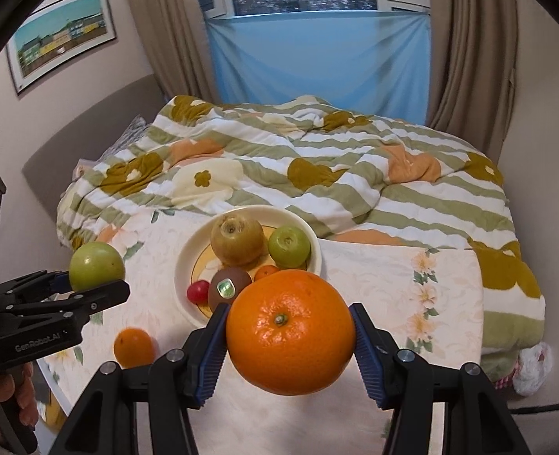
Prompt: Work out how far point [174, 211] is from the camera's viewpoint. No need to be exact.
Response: 18in.

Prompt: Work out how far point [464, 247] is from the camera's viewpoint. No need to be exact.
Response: 17in.

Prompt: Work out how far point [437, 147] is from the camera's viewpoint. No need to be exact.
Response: 32in.

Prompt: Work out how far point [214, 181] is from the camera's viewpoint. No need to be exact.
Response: 31in.

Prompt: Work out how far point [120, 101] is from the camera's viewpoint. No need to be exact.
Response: 44in.

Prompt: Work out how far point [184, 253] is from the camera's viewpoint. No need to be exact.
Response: 13in.

